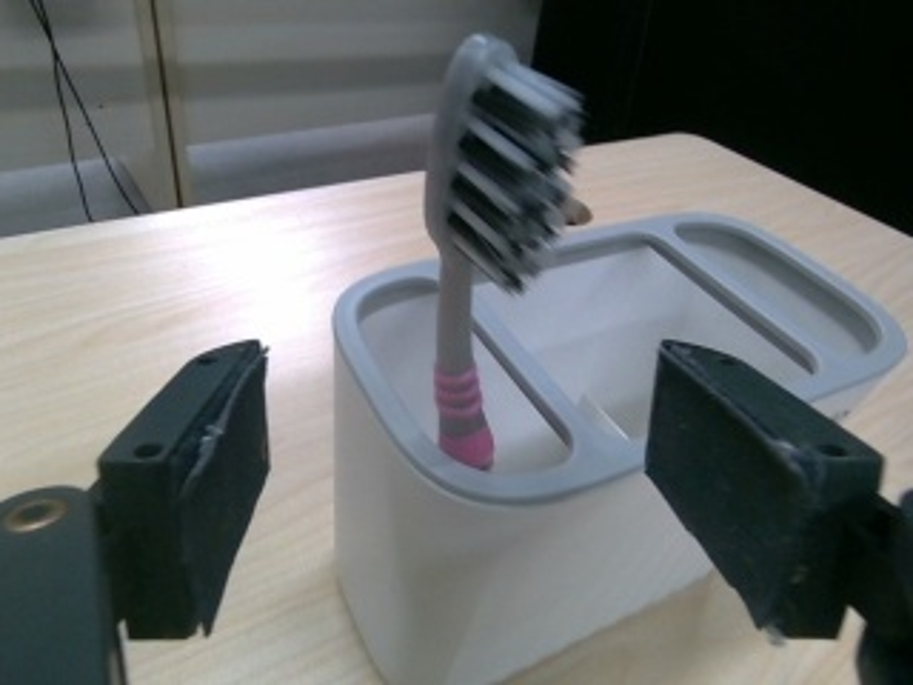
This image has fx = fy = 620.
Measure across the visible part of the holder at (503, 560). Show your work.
Real size ≈ 12.3 cm
Opposite edges: (578, 235), (650, 602)
Size in pixels = sqrt((650 - 578)^2 + (602 - 235)^2) = 374 px
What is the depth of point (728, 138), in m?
1.315
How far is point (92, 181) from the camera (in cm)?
135.9
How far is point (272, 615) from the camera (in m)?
0.204
